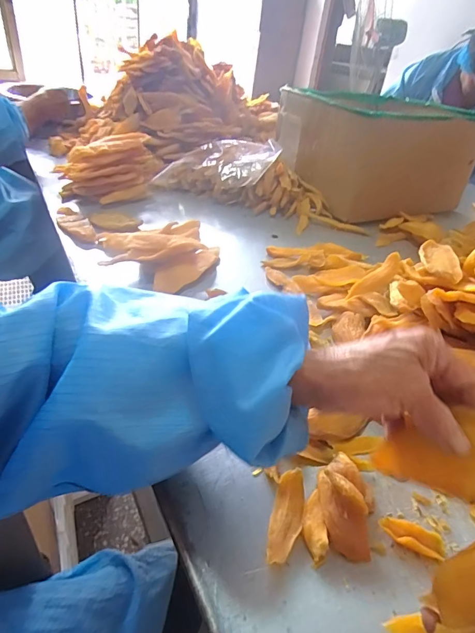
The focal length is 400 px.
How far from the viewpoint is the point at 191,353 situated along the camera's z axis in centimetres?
24.8

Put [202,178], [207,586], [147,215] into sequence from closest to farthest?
[207,586] → [147,215] → [202,178]

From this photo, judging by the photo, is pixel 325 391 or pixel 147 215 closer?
pixel 325 391

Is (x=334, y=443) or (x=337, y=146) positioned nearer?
(x=334, y=443)

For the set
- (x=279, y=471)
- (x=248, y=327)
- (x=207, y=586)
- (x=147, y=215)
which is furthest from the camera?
(x=147, y=215)

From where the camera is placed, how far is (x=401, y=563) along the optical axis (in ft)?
0.96

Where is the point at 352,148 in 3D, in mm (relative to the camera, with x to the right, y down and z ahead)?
(234, -342, 812)

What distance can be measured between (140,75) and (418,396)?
1.09 meters

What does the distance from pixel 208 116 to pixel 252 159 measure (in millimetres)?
261

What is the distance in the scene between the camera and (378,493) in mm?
337

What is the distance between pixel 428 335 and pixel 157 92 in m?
1.00

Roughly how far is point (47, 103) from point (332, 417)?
1.09 meters

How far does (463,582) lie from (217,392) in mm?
161

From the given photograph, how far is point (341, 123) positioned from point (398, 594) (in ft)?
2.58

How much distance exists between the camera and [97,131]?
1054 millimetres

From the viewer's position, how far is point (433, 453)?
0.27 meters

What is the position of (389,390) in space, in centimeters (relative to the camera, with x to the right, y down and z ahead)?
(9.2, 4.4, 24.1)

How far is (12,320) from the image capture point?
0.867 ft

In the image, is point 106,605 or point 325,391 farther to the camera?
point 106,605

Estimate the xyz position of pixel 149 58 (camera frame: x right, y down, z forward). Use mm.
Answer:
(-227, -662, 1027)

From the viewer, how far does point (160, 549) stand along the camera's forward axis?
21.22 inches

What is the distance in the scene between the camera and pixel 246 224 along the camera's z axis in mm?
792

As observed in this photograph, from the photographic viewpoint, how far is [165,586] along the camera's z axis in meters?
0.49
